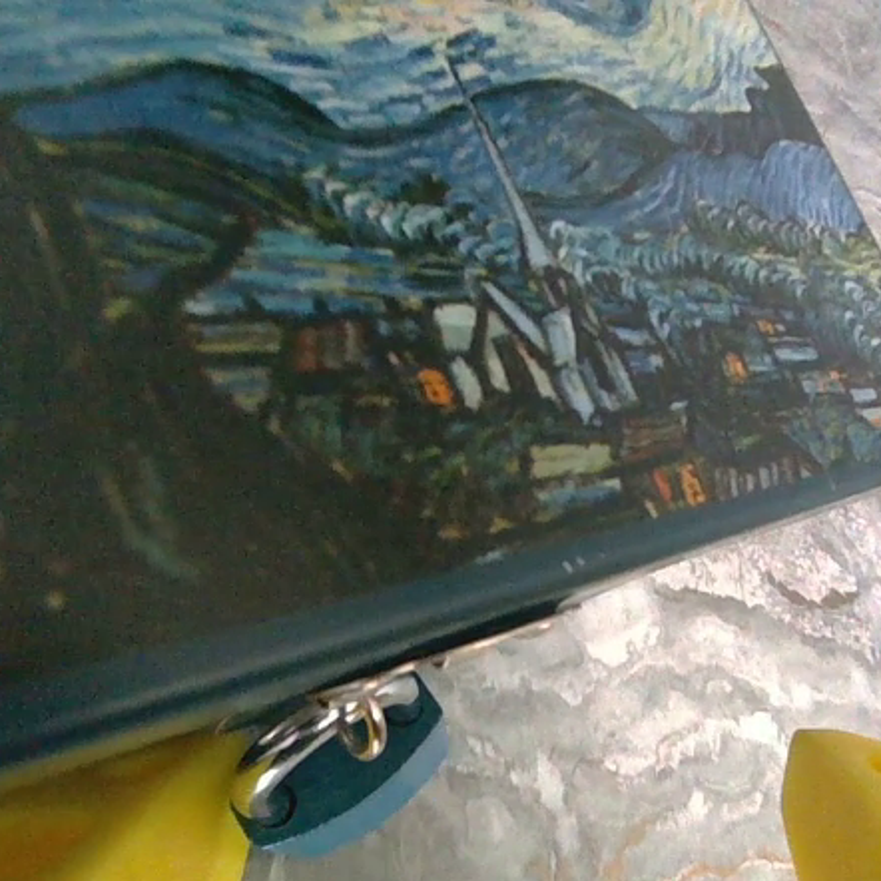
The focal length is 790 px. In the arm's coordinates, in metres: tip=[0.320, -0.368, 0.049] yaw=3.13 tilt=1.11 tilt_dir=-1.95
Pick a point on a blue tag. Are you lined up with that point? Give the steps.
Blue tag: at (385, 780)
Going straight down, the gripper lands at: (388, 806)
Offset right in the image ≈ -0.016 m
Offset up in the image ≈ -0.002 m
Image right, in the arm's axes = (cos(yaw), sin(yaw)) = (cos(3.13), sin(3.13)) = (-1.000, 0.012)
Image up, in the arm's axes = (-sin(yaw), cos(yaw)) = (-0.012, -1.000)
Move = offset right × image right + offset up × image up = -0.016 × (-1.000, 0.012) + (-0.002) × (-0.012, -1.000) = (0.016, 0.002) m
Goal = tip + move = (0.320, -0.368) + (0.016, 0.002) = (0.336, -0.366) m
Distance to move = √(0.016² + 0.002²) = 0.016 m
Lined up (within 0.02 m)? 0.016 < 0.02, so yes
